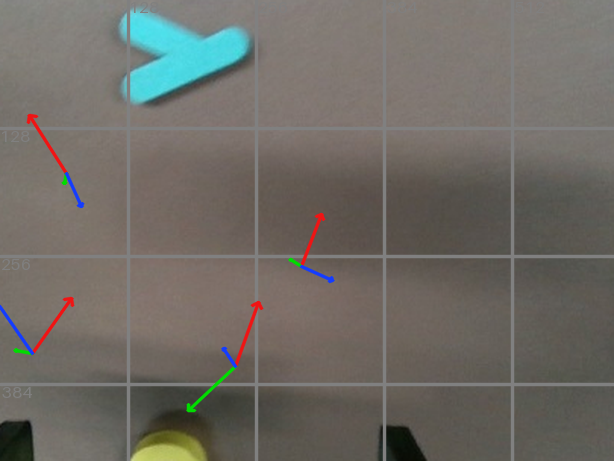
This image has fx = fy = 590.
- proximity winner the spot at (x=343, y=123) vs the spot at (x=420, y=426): the spot at (x=343, y=123)
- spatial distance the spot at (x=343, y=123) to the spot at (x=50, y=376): 12.3 centimetres
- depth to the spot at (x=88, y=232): 17.1 centimetres
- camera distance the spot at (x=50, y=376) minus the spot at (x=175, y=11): 2.9 centimetres
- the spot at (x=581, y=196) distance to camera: 17.3 centimetres
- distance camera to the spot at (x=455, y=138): 16.7 centimetres
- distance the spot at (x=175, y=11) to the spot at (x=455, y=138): 8.4 centimetres
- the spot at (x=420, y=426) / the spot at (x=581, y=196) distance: 8.6 centimetres
